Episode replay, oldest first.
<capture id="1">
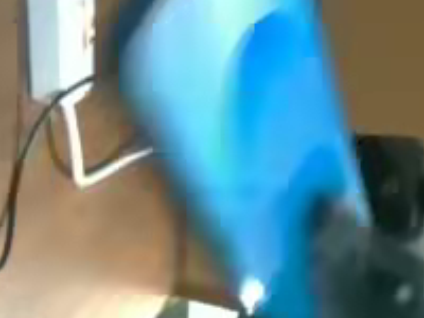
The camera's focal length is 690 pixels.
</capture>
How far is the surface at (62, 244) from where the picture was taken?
Somewhere near 0.611 metres.
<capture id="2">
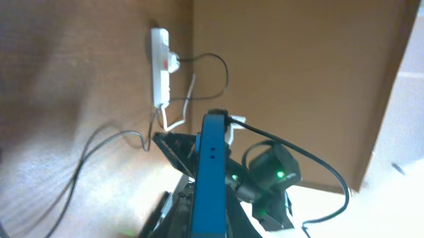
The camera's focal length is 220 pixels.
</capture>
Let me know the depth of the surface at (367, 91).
Estimated at 0.834 metres.
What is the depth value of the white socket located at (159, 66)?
I'd say 0.550 metres.
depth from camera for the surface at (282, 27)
I'd estimate 0.823 metres.
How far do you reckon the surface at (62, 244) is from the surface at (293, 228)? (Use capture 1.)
Close to 0.445 metres.
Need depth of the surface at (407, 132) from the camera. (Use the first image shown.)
I'd say 0.844 metres.
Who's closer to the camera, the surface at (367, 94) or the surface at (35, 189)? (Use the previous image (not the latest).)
The surface at (35, 189) is closer.
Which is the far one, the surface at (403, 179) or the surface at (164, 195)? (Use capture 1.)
The surface at (164, 195) is farther.
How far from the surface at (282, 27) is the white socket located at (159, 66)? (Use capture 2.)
roughly 0.534 metres
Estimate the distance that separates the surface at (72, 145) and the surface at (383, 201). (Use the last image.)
Just about 3.499 metres.
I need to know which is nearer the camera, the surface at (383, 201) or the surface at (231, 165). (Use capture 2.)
Should be the surface at (231, 165).
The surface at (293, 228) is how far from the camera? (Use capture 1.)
Estimated at 0.197 metres.
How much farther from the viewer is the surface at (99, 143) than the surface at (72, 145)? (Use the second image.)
About 0.061 metres.
